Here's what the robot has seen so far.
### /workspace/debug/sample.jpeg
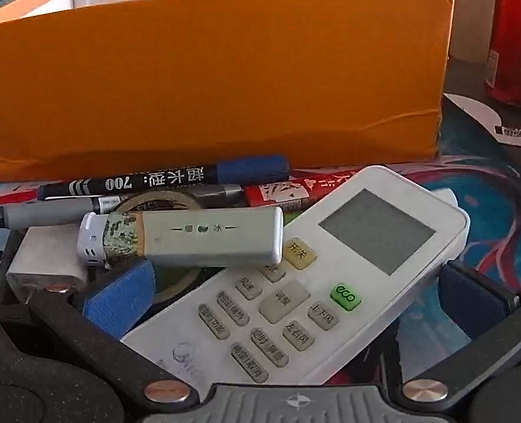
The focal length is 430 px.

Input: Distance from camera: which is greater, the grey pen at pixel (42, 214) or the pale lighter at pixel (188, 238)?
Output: the grey pen
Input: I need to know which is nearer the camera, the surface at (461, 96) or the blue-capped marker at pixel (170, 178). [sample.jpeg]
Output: the blue-capped marker at pixel (170, 178)
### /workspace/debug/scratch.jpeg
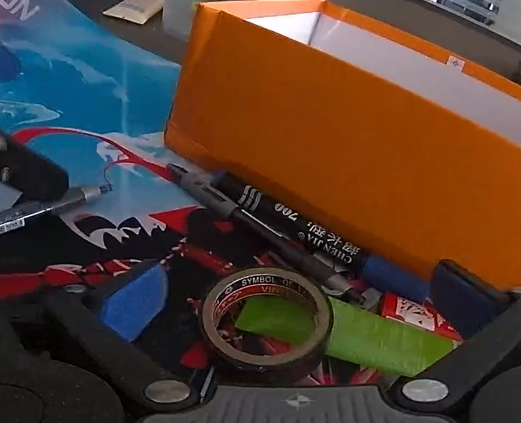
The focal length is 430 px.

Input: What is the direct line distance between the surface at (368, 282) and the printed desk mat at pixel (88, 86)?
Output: ~0.267 metres
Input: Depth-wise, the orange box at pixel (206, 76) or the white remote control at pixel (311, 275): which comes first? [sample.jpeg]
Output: the white remote control
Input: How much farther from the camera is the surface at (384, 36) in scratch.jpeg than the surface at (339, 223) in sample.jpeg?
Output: 0.203 metres
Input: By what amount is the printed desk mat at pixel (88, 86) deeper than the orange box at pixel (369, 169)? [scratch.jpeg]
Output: ~0.117 metres
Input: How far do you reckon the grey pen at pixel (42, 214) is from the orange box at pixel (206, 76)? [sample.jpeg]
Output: ~0.106 metres
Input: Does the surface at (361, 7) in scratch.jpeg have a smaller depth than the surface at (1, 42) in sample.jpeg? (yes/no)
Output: no
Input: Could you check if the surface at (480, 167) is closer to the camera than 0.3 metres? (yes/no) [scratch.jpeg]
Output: yes
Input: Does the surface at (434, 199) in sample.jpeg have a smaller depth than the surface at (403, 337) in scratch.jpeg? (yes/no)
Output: yes
